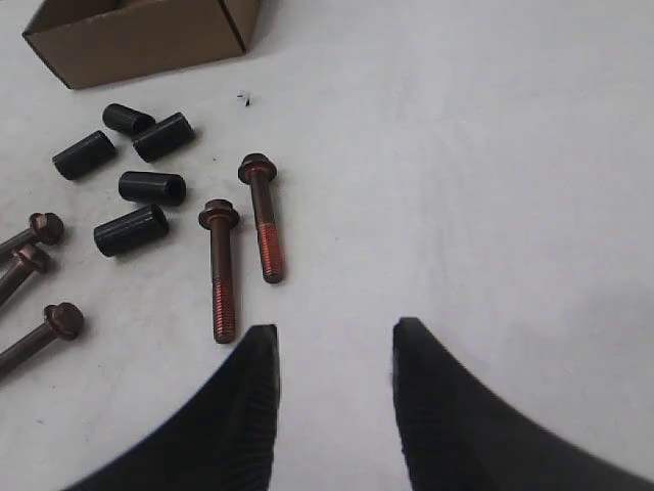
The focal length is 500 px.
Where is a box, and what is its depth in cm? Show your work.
Location: (92, 41)
Endpoints: (30, 44), (248, 44)
Apparent size = 248 - 30 = 218 px
True size ≈ 14.9 cm
Distance = focal length · true size / apparent size = 500 · 14.9 / 218 = 34.2 cm
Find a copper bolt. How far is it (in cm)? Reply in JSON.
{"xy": [64, 319], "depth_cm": 23.8}
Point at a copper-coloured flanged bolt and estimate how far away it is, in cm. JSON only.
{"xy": [31, 260], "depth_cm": 26.6}
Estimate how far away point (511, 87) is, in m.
0.264
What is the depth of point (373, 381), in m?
0.191
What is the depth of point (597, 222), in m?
0.206
